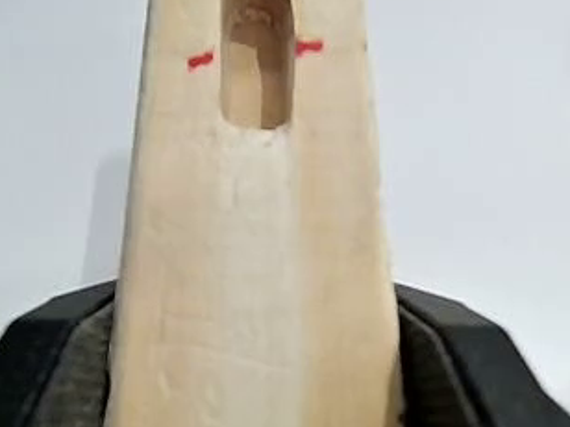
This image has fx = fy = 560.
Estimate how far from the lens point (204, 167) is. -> ~9.2 cm
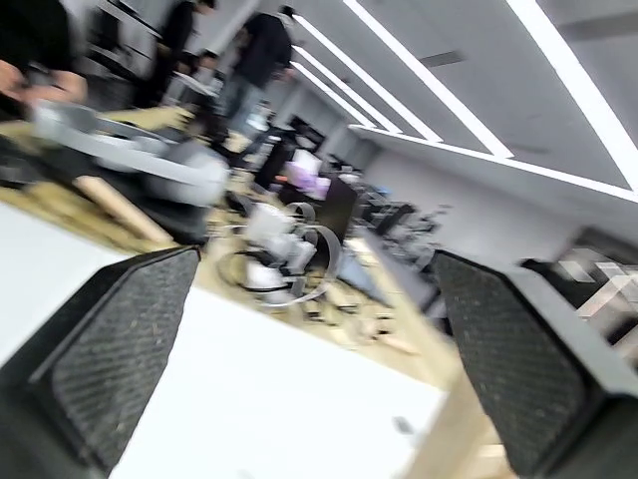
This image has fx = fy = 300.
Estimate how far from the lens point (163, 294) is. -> ~7.7 cm
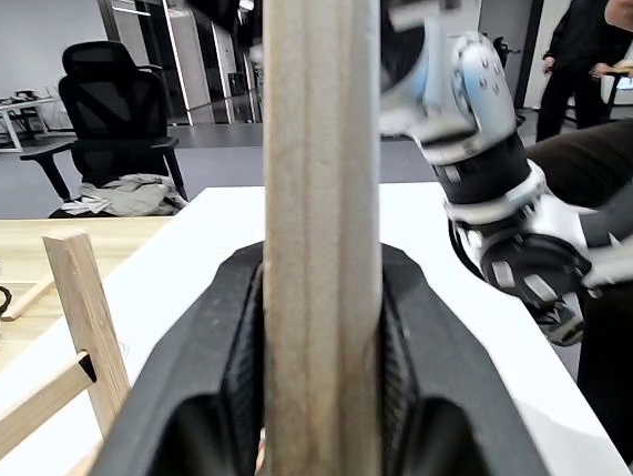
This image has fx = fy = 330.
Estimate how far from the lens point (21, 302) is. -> ~60.5 cm
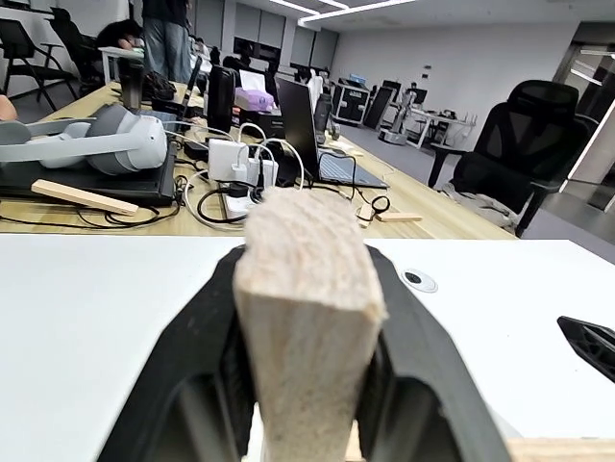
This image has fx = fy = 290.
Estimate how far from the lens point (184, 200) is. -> ~53.3 cm
